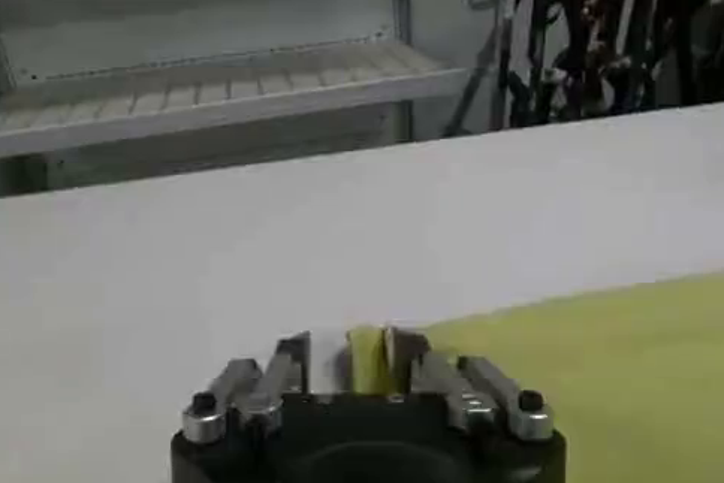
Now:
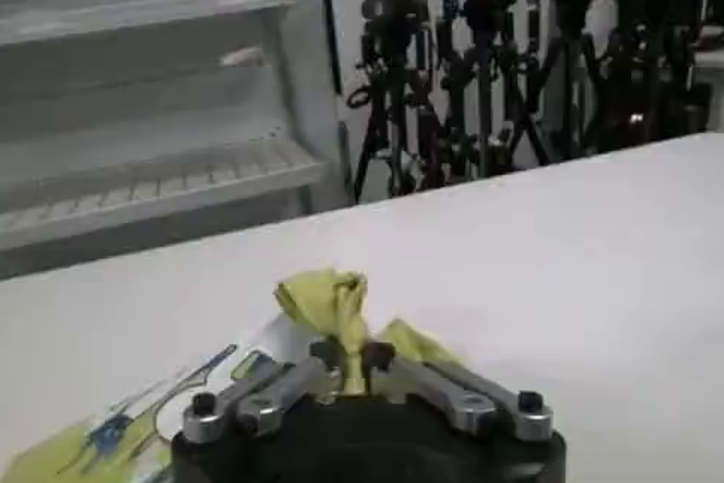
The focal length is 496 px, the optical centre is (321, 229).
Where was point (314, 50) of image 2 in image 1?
out of view
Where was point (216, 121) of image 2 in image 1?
[315, 14]
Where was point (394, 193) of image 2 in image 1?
[523, 115]
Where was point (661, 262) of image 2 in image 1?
out of view
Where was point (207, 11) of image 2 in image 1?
out of view
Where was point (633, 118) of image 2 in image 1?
out of view
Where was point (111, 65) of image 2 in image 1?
out of view
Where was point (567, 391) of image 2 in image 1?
out of view
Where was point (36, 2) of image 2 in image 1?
out of view
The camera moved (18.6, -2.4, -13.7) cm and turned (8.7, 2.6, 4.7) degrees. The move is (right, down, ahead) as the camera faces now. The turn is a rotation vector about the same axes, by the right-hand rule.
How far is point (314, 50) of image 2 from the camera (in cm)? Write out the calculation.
Same point in image 1: out of view, so can't triangulate
Depth by eye ≈ 98.9 cm
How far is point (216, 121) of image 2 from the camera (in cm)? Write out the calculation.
Same point in image 1: (315, 14)
Lens distortion: small
With the camera's turn undone = (315, 14) rotated by (-8.7, -2.6, -4.7) degrees = (280, 100)
Parallax in x = 280 - 216 = 64 px
Pixels from centre = 280 - 321 = -41 px
Depth = (focal length × move right - pixels from centre × move ahead) / parallax = (496 × 18.6 - (-41) × (-13.7)) / 64 = (9225.6 - 561.7) / 64 = 8663.9 / 64 = 135.4 cm
